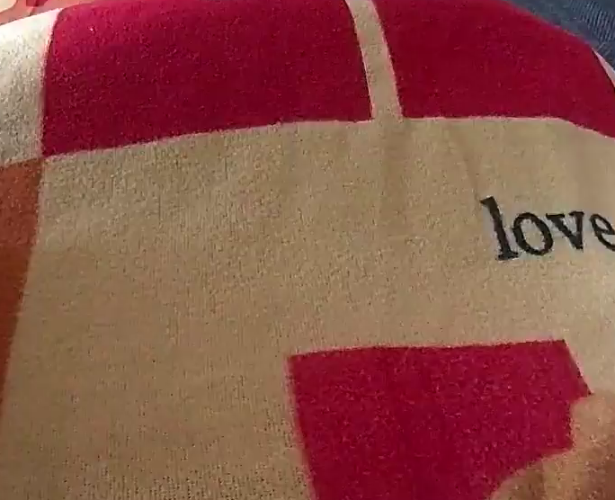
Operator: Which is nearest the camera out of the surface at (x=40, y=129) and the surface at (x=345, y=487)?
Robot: The surface at (x=345, y=487)
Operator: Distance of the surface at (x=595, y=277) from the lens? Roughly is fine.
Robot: 174 mm
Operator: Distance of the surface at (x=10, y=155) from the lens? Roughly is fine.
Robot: 193 mm
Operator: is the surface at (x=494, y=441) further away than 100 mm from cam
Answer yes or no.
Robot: Yes
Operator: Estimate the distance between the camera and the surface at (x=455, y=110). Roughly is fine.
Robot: 217 mm
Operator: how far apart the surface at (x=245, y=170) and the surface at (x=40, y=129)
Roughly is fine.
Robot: 84 mm
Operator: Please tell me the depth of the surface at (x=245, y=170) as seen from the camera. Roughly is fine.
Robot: 195 mm
